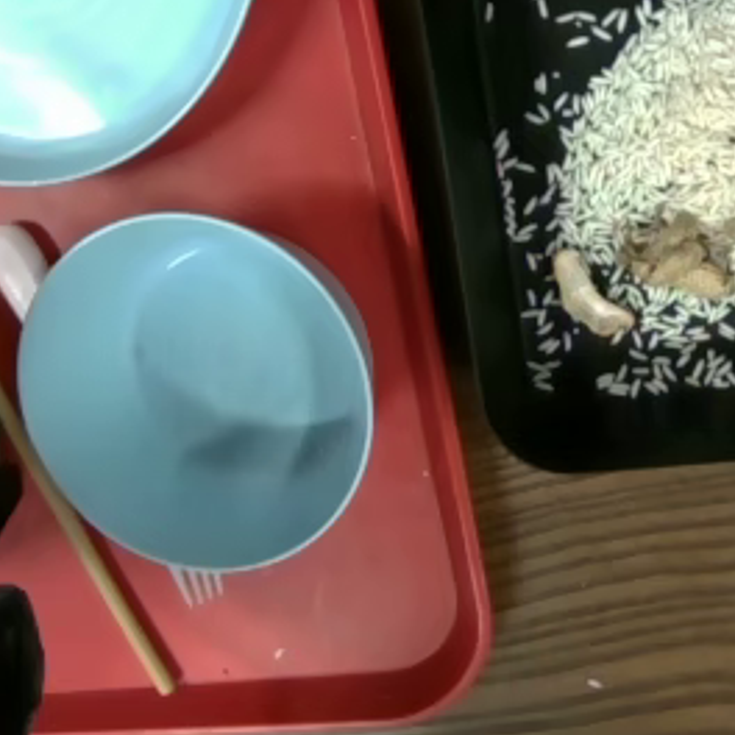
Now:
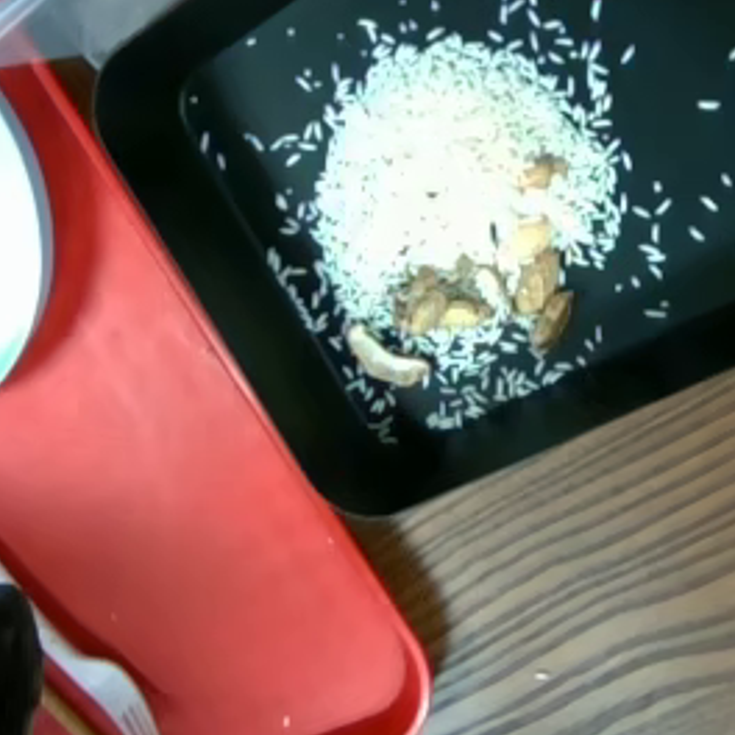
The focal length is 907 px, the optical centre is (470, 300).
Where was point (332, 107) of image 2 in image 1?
[652, 1]
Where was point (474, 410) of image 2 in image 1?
[657, 385]
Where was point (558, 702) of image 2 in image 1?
[599, 714]
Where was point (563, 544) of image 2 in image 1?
[684, 554]
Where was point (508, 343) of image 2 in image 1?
[728, 327]
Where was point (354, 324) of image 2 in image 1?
[566, 248]
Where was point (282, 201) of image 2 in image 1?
[543, 83]
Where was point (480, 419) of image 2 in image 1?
[659, 397]
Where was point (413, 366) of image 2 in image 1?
[615, 315]
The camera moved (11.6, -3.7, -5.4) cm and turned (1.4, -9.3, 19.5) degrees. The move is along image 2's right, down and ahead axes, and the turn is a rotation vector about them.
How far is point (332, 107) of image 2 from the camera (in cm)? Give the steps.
In image 1: (652, 1)
Lens distortion: small
Corrected for the turn = (652, 1) rotated by (-1.4, 9.3, -19.5) degrees = (694, -56)
Disparity in x = 694 - 332 = 362 px
Pixels from centre = 694 - 470 = 224 px
Depth = (focal length * move right - pixels from centre * move ahead) / disparity = (907 * 11.6 - 224 * (-5.4)) / 362 = (10521.2 - (-1209.6)) / 362 = 11730.8 / 362 = 32.4 cm
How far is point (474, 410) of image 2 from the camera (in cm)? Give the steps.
In image 1: (657, 385)
Lens distortion: small
Corrected for the turn = (657, 385) rotated by (-1.4, 9.3, -19.5) degrees = (838, 315)
Disparity in x = 838 - 474 = 364 px
Pixels from centre = 838 - 470 = 368 px
Depth = (focal length * move right - pixels from centre * move ahead) / disparity = (907 * 11.6 - 368 * (-5.4)) / 364 = (10521.2 - (-1987.2)) / 364 = 12508.4 / 364 = 34.4 cm
